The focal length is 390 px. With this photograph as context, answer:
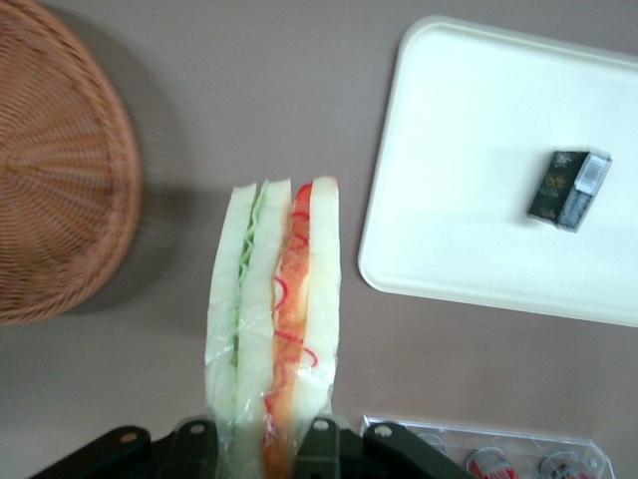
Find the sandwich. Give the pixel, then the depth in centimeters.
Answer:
[272,329], 12.4 centimeters

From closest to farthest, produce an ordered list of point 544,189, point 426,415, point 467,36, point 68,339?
point 467,36 < point 544,189 < point 68,339 < point 426,415

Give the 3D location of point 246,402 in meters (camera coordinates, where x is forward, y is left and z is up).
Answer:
(0.115, 0.022, -0.047)

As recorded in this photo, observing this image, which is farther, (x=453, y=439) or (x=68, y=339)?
(x=453, y=439)

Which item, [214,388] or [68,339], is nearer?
[214,388]

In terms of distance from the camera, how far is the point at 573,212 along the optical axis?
36.3 centimetres

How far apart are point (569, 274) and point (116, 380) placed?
0.529 m

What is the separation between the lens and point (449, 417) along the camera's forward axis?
0.477 metres

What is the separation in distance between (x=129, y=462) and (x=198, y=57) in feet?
1.148

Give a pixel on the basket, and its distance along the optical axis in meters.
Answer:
(54, 170), 0.362 meters

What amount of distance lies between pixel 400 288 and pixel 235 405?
33.1cm

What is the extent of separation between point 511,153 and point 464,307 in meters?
0.175

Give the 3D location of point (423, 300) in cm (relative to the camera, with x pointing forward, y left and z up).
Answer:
(43.4, -11.4, -6.3)

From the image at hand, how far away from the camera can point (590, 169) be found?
0.353 meters

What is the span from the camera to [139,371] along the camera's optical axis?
43.7 centimetres

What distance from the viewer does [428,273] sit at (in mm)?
424

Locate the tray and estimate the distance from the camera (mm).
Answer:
[469,149], 391 mm

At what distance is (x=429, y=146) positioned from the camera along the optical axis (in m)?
0.388

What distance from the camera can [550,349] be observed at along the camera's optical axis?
46.0 centimetres

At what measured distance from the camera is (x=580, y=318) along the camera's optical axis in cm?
45.0
